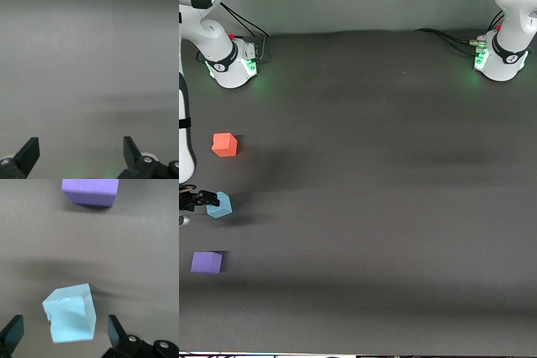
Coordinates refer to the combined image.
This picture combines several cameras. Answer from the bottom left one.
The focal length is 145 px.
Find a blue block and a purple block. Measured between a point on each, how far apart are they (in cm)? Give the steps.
Blue block: pixel (70, 314), depth ≈ 17.5 cm
Purple block: pixel (90, 190), depth ≈ 16.2 cm
Offset in the image plane ≈ 14.5 cm
Depth offset = 17.5 - 16.2 = 1.3 cm
Straight-line distance = sqrt(offset in the image plane^2 + depth offset^2) = sqrt(14.5^2 + 1.3^2) = 14.6 cm
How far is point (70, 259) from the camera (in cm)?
23.9
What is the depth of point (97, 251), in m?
0.228
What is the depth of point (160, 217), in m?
0.203
